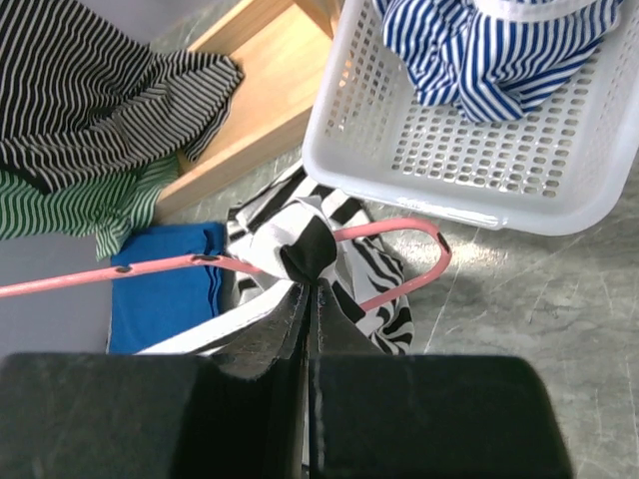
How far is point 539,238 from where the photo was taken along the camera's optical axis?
0.35 metres

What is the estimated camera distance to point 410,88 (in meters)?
0.44

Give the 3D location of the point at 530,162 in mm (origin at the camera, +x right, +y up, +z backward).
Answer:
(188, 70, -361)

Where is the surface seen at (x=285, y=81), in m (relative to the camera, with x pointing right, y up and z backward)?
(-0.062, 0.227, -0.566)

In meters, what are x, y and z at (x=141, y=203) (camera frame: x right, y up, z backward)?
(-0.305, 0.057, -0.640)

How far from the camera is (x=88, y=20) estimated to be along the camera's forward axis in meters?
0.61

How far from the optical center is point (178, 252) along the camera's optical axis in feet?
1.98

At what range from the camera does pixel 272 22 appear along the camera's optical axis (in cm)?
60.1

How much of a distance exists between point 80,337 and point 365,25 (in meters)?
0.75

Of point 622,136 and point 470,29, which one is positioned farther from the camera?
point 470,29

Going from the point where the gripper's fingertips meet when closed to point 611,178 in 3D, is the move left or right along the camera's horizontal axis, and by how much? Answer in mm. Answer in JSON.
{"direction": "right", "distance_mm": 184}

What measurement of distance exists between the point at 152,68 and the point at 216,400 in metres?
0.77

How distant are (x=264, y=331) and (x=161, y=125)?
0.64 m

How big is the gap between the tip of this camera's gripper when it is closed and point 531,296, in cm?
27.9

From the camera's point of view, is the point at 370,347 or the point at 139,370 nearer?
the point at 139,370

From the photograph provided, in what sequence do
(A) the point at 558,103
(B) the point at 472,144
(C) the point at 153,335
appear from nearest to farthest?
(A) the point at 558,103 < (B) the point at 472,144 < (C) the point at 153,335

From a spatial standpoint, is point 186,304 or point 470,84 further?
point 186,304

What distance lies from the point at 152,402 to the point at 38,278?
2.753ft

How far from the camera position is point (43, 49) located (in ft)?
1.84

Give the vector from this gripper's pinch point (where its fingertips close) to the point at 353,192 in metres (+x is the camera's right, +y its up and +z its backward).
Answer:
(0.029, 0.059, -0.200)

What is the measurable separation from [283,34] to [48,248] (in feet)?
1.85

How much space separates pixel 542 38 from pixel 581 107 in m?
0.08

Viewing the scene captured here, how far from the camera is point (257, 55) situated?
61.0 cm

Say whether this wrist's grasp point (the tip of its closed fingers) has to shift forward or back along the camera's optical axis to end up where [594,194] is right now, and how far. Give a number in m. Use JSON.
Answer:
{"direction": "forward", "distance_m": 0.103}

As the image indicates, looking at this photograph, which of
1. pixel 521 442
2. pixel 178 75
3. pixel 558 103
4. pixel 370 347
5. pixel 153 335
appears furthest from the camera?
pixel 178 75

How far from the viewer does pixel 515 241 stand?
36.5 centimetres

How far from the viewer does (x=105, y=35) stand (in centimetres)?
63.4
